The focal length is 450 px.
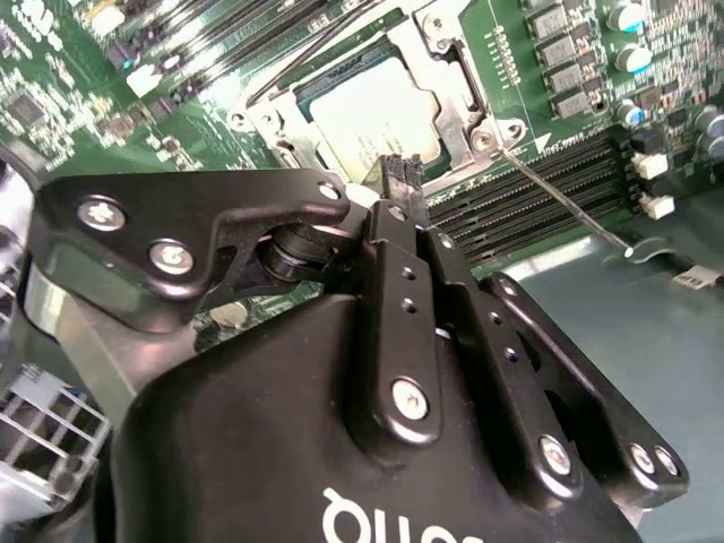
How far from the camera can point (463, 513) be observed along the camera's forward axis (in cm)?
6.4

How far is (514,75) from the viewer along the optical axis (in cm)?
16.4

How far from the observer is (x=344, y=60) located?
16.1cm

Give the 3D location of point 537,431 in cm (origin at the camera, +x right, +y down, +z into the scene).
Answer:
(3.0, 2.7, 7.4)

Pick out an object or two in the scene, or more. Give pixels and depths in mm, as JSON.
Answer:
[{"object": "cpu cover", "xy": [447, 95], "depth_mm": 163}, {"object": "green board", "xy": [514, 57], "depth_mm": 161}, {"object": "thin locking lever", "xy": [565, 199], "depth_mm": 143}]

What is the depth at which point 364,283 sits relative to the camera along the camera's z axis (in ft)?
0.32

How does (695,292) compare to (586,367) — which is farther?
(695,292)

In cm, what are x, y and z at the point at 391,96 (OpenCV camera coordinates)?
(1.2, -6.3, 16.3)

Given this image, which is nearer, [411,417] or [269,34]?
[411,417]

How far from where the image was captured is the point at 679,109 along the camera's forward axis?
17.0 centimetres

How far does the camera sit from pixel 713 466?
0.12 metres

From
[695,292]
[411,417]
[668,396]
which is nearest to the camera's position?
[411,417]

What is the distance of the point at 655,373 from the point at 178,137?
0.20m

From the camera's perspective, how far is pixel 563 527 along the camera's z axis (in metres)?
0.07

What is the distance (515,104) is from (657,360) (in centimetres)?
10.5

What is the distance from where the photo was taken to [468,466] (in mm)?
72

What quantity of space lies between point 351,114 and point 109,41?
0.302ft
